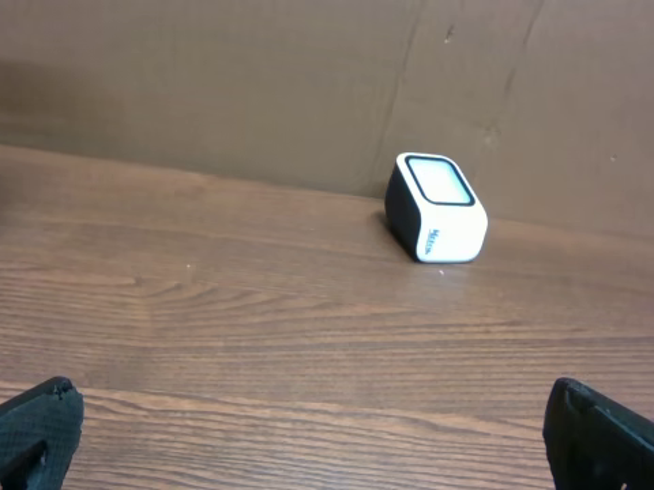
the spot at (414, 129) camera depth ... 0.610m.
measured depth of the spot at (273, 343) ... 0.348m.
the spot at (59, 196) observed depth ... 0.471m.
